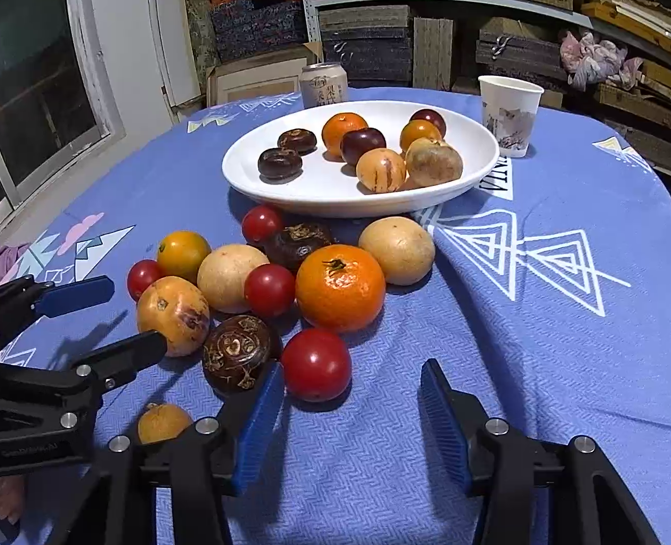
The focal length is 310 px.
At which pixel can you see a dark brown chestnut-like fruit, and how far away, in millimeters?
[239, 354], 132 millimeters

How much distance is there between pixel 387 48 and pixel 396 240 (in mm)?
1298

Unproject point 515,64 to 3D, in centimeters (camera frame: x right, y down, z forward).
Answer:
(67.7, -81.9, 86.4)

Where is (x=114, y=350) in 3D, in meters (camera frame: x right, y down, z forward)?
(-0.097, 0.032, 0.109)

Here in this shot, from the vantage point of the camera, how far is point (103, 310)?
0.198 meters

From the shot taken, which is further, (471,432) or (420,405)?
(420,405)

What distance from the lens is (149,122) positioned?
1184mm

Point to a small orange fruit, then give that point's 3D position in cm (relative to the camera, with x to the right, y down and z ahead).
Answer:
[164, 422], at (-7.5, 6.3, 10.9)

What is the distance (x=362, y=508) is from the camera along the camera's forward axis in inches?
3.75

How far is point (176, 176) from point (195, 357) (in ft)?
0.970

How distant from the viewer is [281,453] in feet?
0.382

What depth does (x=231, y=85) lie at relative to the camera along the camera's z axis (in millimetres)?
1293

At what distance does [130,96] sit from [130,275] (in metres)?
1.434

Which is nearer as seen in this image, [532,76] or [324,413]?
[324,413]

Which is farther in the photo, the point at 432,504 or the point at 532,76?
the point at 532,76

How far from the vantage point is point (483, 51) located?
0.896 m

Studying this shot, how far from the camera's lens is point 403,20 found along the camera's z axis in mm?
945

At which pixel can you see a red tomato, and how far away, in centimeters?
(316, 364), 12.0 centimeters

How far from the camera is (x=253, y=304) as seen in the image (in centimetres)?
15.1

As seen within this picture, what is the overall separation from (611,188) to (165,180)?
53.1 centimetres
